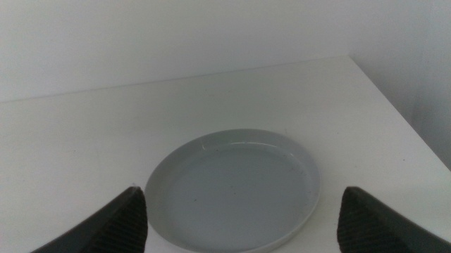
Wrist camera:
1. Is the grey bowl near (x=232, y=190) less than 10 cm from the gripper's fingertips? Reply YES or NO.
NO
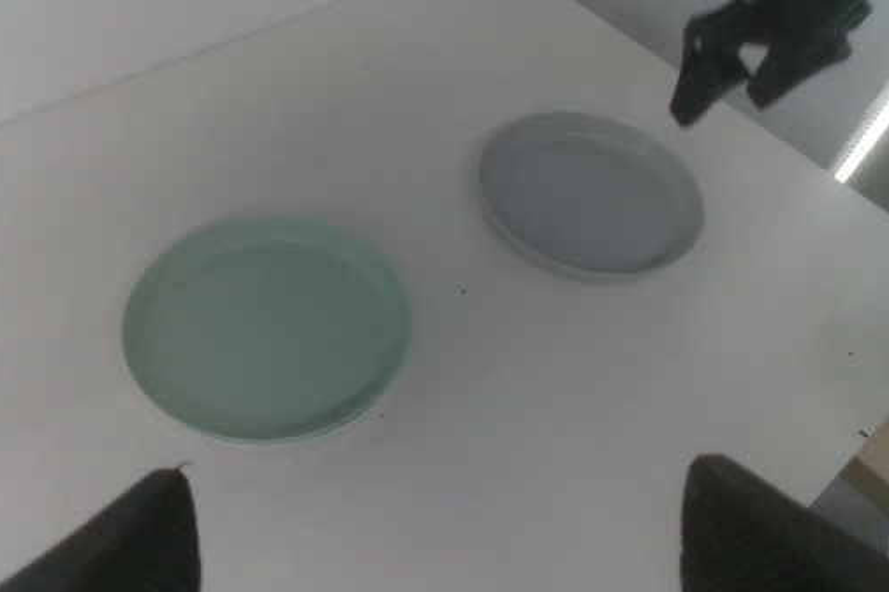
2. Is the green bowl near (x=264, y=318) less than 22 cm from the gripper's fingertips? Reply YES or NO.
NO
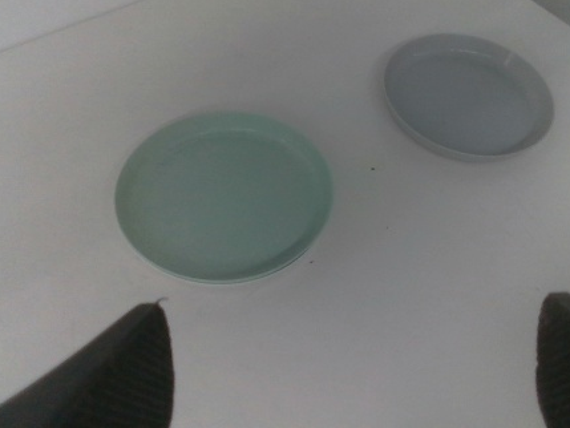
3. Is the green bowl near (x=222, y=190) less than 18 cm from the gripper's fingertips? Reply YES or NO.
NO
